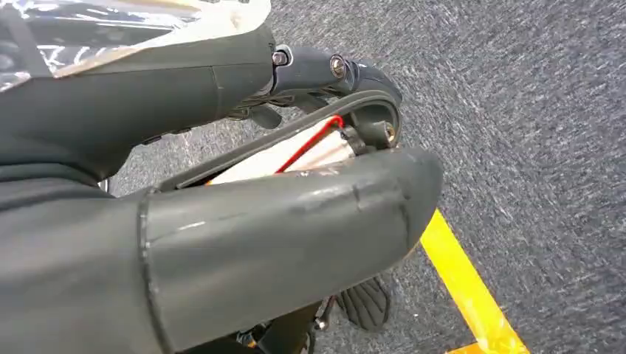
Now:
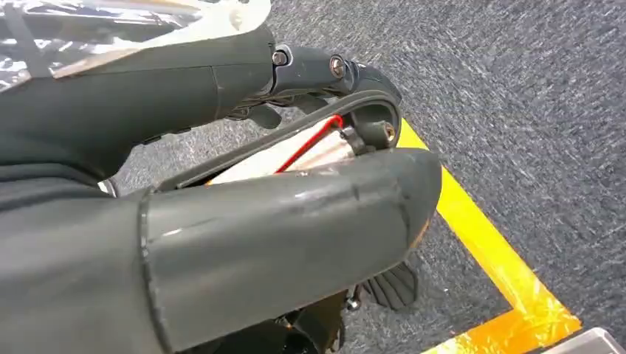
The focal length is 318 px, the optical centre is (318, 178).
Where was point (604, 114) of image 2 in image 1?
[585, 165]
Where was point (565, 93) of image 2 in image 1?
[551, 139]
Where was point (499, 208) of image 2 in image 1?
[476, 242]
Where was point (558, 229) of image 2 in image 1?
[529, 271]
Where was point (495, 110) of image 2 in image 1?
[484, 146]
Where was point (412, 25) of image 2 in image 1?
[414, 50]
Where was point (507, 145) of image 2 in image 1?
[491, 182]
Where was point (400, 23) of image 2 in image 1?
[403, 47]
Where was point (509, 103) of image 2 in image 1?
[498, 141]
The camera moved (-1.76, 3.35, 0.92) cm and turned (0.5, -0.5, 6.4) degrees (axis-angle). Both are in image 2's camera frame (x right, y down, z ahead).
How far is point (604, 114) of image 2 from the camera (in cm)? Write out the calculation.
In image 1: (585, 165)
Lens distortion: small
Corrected for the turn = (585, 165) rotated by (-0.5, 0.5, -6.4) degrees = (587, 138)
Disparity in y = 138 - 114 = 24 px
Pixels from centre = 138 - 178 = -40 px
Depth = (focal length * move down - pixels from centre * move ahead) / disparity = (318 * 3.35 - (-40) * 0.92) / 24 = (1065.3 - (-36.8)) / 24 = 1102.1 / 24 = 45.9 cm
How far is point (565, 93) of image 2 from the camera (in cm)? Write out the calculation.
In image 1: (551, 139)
Lens distortion: small
Corrected for the turn = (551, 139) rotated by (-0.5, 0.5, -6.4) degrees = (549, 116)
Disparity in y = 116 - 93 = 23 px
Pixels from centre = 116 - 178 = -62 px
Depth = (focal length * move down - pixels from centre * move ahead) / disparity = (318 * 3.35 - (-62) * 0.92) / 23 = (1065.3 - (-57.04)) / 23 = 1122.34 / 23 = 48.8 cm
